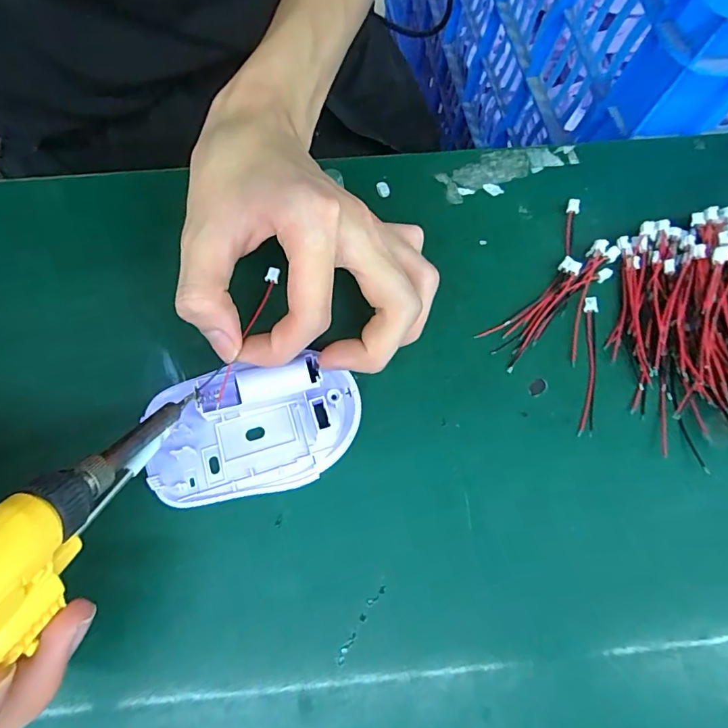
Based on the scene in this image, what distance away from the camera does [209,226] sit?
0.20 m

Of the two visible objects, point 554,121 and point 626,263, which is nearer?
point 626,263

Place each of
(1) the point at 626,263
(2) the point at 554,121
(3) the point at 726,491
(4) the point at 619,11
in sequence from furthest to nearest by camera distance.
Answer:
(4) the point at 619,11 > (2) the point at 554,121 > (1) the point at 626,263 > (3) the point at 726,491

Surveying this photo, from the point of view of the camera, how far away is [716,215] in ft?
0.84

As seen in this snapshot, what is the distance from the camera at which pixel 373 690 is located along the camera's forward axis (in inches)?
7.80

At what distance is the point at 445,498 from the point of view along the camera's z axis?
0.736 ft

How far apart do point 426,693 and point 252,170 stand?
0.711ft

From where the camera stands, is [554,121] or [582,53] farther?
[554,121]

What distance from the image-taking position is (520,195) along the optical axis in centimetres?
27.7

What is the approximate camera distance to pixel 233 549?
0.21 m

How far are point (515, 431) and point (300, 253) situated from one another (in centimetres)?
13.0

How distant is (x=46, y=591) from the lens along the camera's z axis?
0.14 meters

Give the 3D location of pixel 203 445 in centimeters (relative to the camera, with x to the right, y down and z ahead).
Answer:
(-7.3, 3.6, 21.8)

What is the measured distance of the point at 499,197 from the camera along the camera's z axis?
10.87 inches

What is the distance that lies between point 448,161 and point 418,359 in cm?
12.8

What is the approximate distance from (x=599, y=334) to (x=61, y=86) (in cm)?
34.3

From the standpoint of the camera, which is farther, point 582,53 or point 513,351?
point 582,53

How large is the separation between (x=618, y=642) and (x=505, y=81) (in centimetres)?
46.7

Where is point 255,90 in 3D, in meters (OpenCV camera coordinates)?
(-0.054, -0.136, 0.222)

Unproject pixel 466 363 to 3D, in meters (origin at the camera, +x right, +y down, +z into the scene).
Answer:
(0.049, -0.002, 0.243)

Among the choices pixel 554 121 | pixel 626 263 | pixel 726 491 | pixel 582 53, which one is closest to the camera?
pixel 726 491

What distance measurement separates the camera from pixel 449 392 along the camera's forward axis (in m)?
0.24

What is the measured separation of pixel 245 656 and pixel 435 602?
78 millimetres
